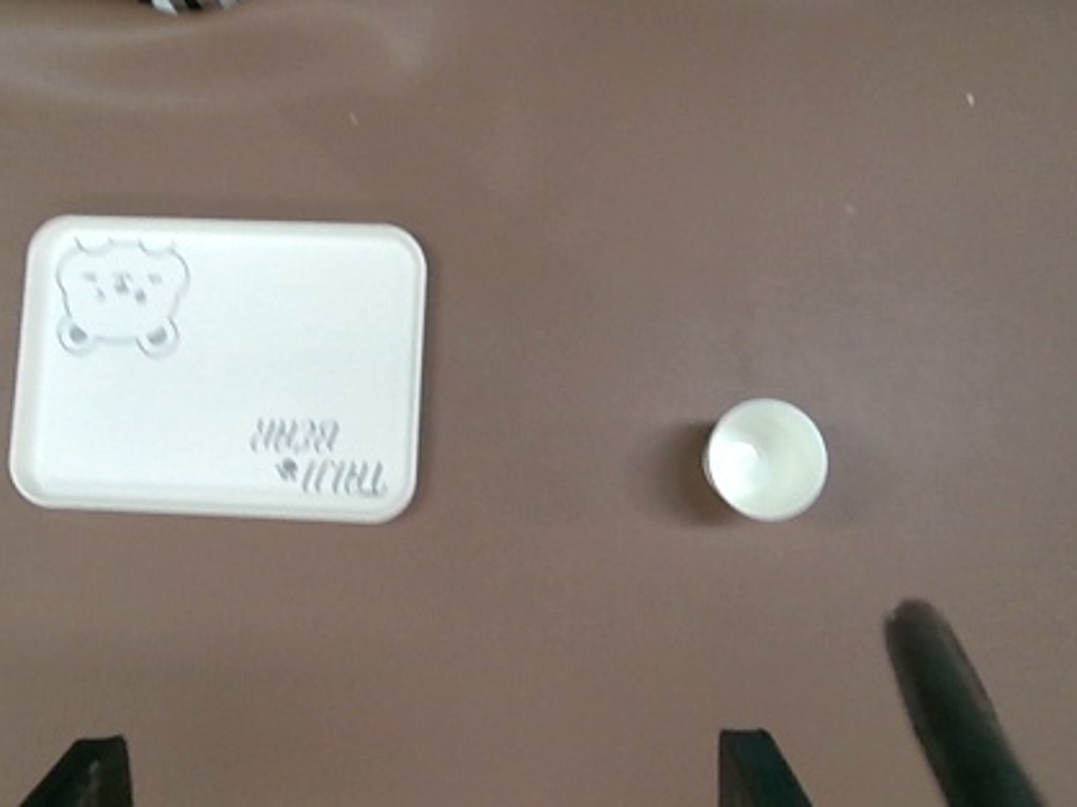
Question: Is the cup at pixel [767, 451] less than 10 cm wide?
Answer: Yes.

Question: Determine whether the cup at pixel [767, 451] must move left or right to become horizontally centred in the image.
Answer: left

